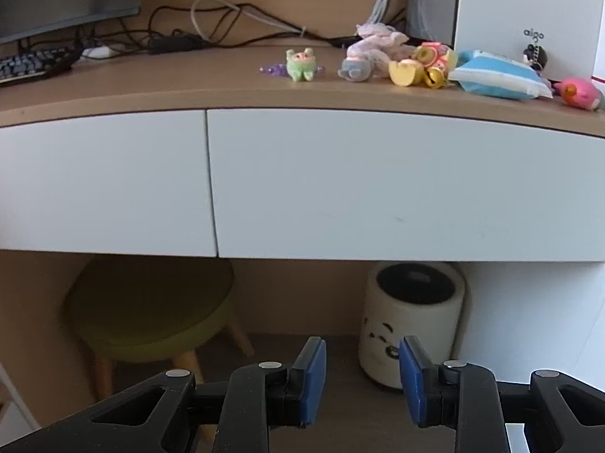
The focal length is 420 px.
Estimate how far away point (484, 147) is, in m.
0.380
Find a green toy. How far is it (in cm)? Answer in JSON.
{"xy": [301, 63], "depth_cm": 37.2}
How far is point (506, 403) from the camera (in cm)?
8.8
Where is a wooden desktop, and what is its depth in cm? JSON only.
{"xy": [179, 89], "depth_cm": 33.9}
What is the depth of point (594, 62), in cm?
46.8
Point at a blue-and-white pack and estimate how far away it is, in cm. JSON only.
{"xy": [501, 75], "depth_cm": 36.4}
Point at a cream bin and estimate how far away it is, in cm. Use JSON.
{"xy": [410, 323], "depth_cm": 92.1}
